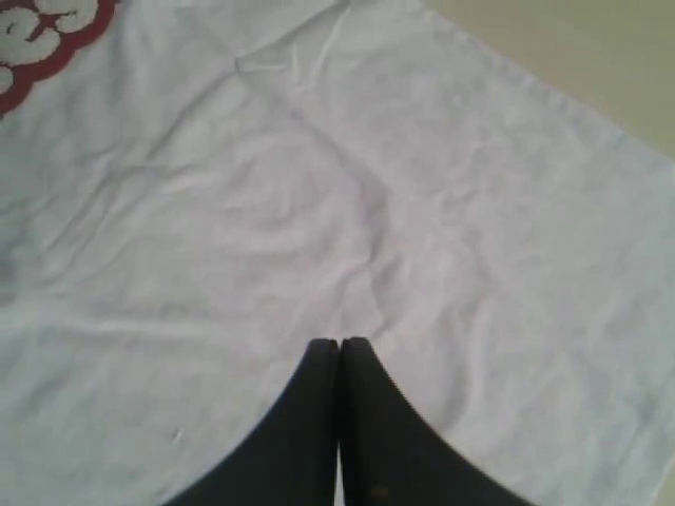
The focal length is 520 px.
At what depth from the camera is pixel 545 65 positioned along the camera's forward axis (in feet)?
1.061

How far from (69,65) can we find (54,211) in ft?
0.308

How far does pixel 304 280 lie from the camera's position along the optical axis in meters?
0.284

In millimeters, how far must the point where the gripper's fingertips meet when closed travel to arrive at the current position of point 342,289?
162

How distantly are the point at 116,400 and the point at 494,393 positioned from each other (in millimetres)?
192

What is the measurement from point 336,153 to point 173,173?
9.5 centimetres

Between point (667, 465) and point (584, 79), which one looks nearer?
point (667, 465)

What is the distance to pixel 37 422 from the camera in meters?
0.262

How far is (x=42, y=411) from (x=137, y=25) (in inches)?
9.06

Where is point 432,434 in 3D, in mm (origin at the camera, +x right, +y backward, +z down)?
(15, -79, 31)

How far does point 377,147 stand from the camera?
307 mm

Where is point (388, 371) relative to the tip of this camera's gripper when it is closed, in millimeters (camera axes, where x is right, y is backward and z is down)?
(26, -150, 39)

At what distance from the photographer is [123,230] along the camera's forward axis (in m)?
0.292

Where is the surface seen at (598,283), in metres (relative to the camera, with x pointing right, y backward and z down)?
(0.142, -0.283, 0.028)

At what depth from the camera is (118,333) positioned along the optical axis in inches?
10.85

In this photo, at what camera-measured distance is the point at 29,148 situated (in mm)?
305

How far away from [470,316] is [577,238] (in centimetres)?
7.6

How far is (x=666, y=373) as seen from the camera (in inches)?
10.60

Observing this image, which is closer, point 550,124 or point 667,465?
point 667,465

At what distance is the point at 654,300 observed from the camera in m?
0.280

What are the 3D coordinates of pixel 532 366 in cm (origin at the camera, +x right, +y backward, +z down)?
(10.2, -27.0, 7.0)

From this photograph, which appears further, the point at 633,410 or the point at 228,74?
the point at 228,74

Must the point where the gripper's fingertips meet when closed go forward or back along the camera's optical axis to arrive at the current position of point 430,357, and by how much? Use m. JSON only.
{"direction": "forward", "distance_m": 0.151}

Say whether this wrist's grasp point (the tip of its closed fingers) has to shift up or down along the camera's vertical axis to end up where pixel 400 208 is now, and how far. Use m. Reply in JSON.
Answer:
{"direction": "up", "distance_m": 0.047}

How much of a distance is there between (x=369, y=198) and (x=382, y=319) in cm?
6.9
